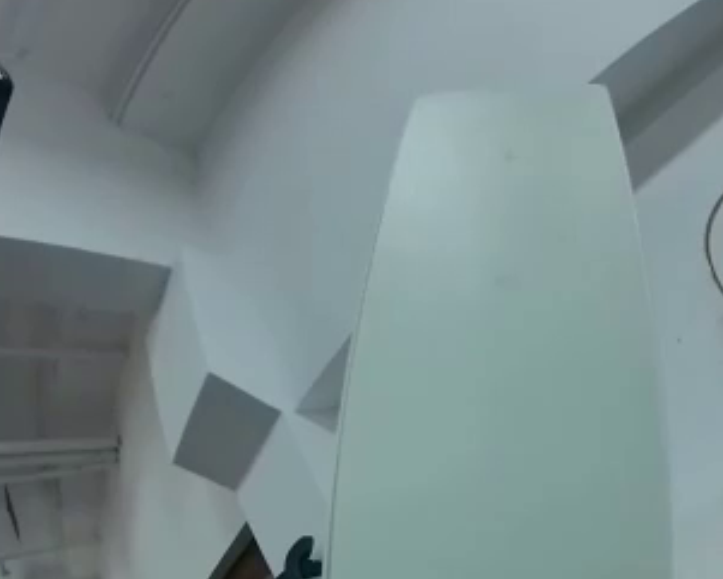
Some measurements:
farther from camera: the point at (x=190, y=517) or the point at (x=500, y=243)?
The point at (x=190, y=517).
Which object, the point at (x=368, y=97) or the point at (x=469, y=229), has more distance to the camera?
The point at (x=368, y=97).
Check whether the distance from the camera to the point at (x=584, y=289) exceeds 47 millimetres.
Yep.
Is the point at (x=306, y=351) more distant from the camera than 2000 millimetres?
Nope.
